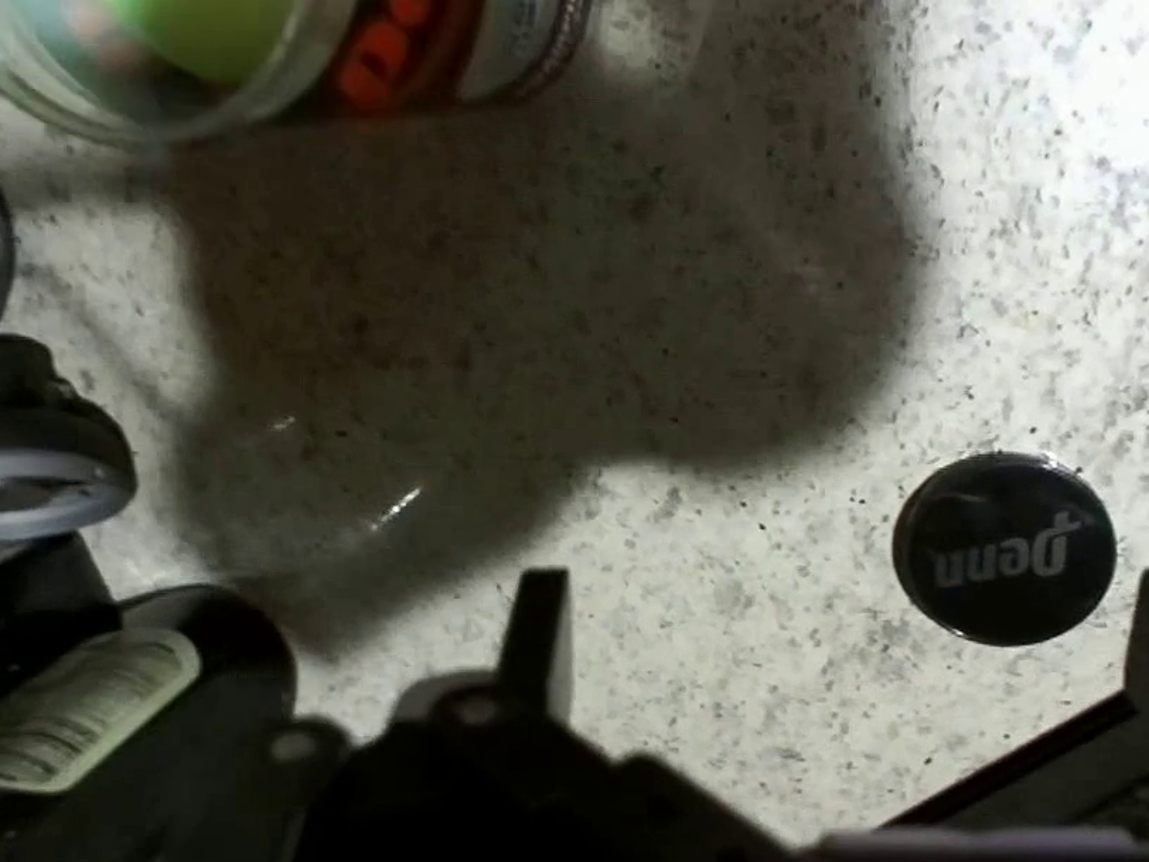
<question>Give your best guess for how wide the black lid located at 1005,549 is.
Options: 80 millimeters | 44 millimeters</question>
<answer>80 millimeters</answer>
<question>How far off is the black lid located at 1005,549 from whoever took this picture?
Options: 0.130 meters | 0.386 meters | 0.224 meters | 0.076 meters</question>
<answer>0.386 meters</answer>
